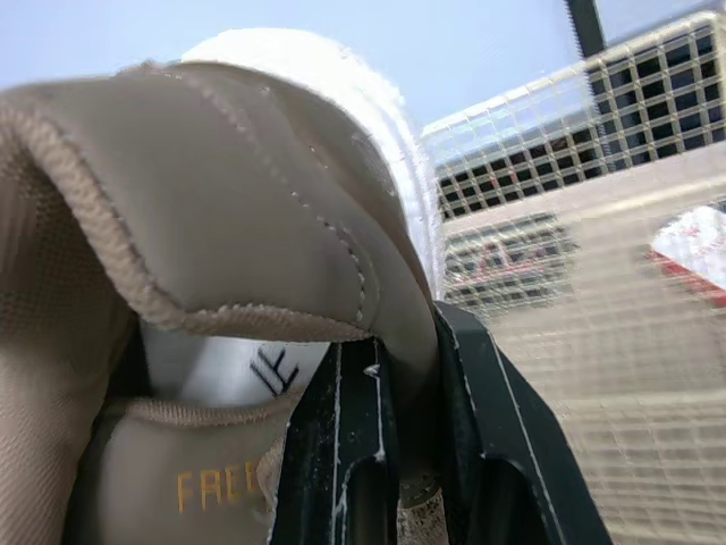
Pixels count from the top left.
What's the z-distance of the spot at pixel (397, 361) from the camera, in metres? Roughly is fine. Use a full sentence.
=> From the lens, the spot at pixel (397, 361) is about 0.07m away.
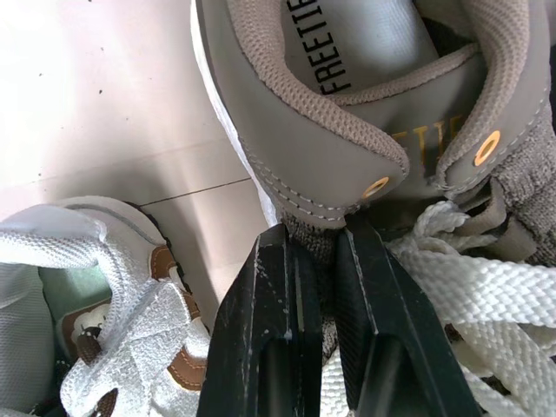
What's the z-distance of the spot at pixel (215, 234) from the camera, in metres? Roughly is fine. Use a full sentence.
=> From the lens, the spot at pixel (215, 234) is about 0.15m away.
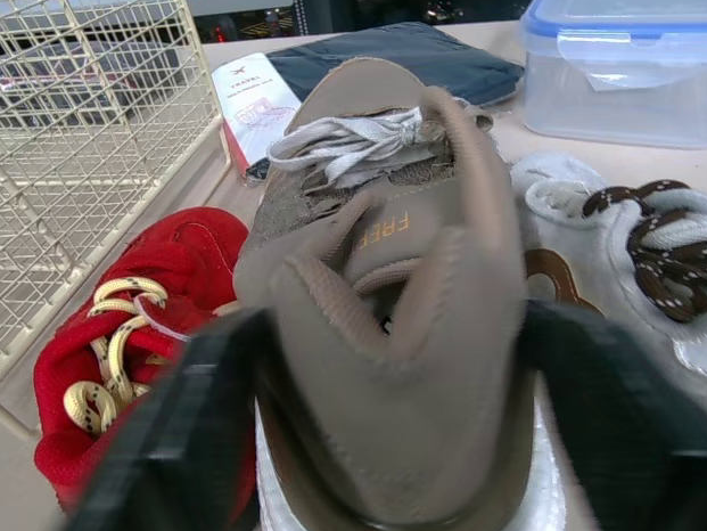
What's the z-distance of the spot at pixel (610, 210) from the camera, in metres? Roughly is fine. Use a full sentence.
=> From the lens, the spot at pixel (610, 210) is about 0.13m away.
